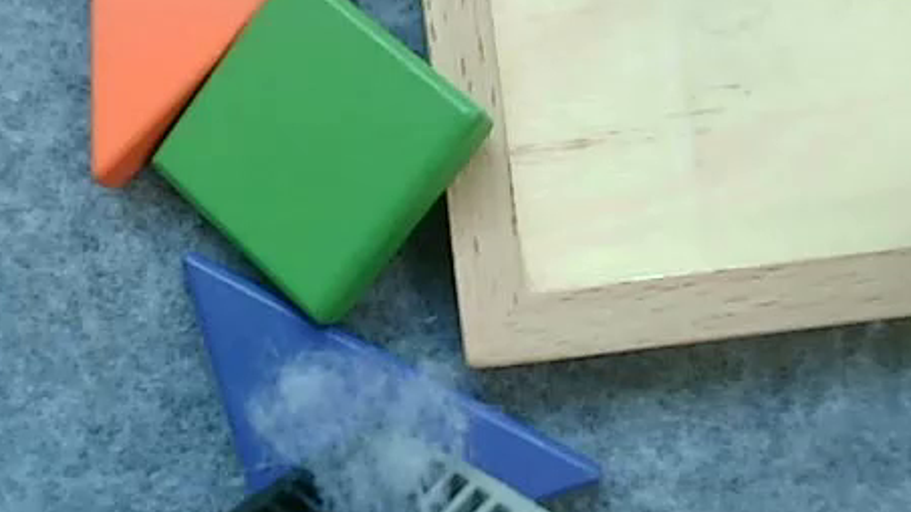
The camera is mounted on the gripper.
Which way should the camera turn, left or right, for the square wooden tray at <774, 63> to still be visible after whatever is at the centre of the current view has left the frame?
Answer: right
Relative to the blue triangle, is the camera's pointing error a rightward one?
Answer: yes
